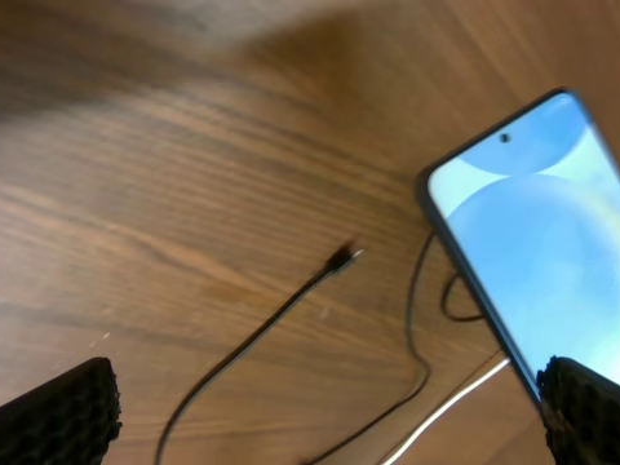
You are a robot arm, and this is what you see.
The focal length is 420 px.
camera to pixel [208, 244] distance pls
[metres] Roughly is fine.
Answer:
Depth: 0.28 metres.
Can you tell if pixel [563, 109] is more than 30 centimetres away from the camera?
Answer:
Nope.
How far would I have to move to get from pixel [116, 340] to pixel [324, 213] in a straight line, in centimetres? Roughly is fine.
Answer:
roughly 17 centimetres
